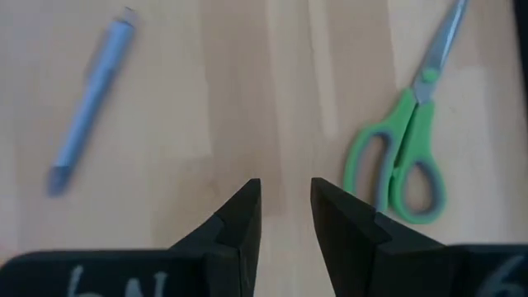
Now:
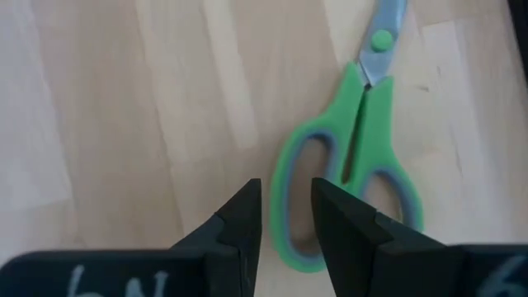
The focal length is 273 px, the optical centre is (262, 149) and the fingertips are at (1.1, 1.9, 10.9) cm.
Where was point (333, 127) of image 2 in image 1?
[391, 129]
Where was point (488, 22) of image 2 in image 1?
[502, 70]
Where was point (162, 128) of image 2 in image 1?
[277, 122]
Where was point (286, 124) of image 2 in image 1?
[359, 125]
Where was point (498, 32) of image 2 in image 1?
[509, 77]
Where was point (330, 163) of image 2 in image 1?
[387, 153]
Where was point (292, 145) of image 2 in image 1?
[363, 139]
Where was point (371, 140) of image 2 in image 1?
[416, 140]
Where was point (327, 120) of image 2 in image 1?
[387, 124]
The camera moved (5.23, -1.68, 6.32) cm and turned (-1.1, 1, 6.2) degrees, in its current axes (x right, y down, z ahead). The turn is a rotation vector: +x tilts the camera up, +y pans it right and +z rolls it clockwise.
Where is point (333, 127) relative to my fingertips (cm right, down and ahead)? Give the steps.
Same point in image 1: (391, 129)
Lens distortion: small
Without the rotation = (391, 129) rotated by (1.1, -1, -6.2) degrees = (382, 110)
Parallax in x = 382 − 333 = 49 px
Pixels from centre = 382 − 262 = 120 px
Depth = (focal length × move right − pixels from centre × move ahead) / parallax = (273 × 5.23 − 120 × 6.32) / 49 = (1427.79 − 758.4) / 49 = 669.39 / 49 = 13.7 cm
Right of the camera = (x − centre x) × depth / focal length = (333 − 262) × 13.7 / 273 = 3.6 cm
Down from the camera = (y − centre y) × depth / focal length = (127 − 149) × 13.7 / 273 = -1.1 cm
Offset = (right, down, depth) − fingertips = (3.6, -1.1, 13.7) − (1.1, 1.9, 10.9) = (2.5, -3.0, 2.8) cm
If I closed now, would that point be between the fingertips? no
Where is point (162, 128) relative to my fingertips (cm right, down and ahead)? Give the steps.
Same point in image 1: (277, 122)
Lens distortion: small
Without the rotation = (277, 122) rotated by (1.1, -1, -6.2) degrees = (269, 116)
Parallax in x = 269 − 162 = 107 px
Pixels from centre = 269 − 262 = 7 px
Depth = (focal length × move right − pixels from centre × move ahead) / parallax = (273 × 5.23 − 7 × 6.32) / 107 = (1427.79 − 44.24) / 107 = 1383.55 / 107 = 12.9 cm
Right of the camera = (x − centre x) × depth / focal length = (162 − 262) × 12.9 / 273 = -4.7 cm
Down from the camera = (y − centre y) × depth / focal length = (128 − 149) × 12.9 / 273 = -1.0 cm
Offset = (right, down, depth) − fingertips = (-4.7, -1.0, 12.9) − (1.1, 1.9, 10.9) = (-5.8, -2.9, 2.0) cm
If I closed now, would that point be between the fingertips? no
